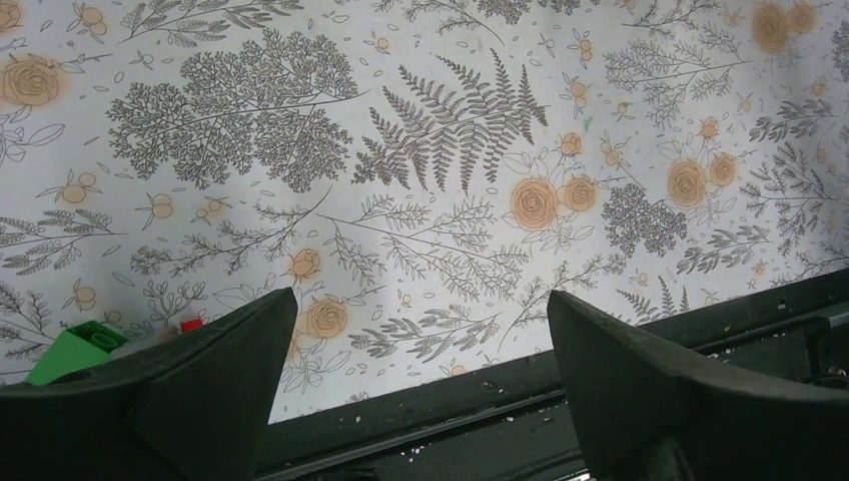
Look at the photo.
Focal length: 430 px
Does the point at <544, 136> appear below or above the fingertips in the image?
above
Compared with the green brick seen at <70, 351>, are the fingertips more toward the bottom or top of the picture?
top
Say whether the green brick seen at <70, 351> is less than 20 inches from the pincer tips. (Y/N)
Y
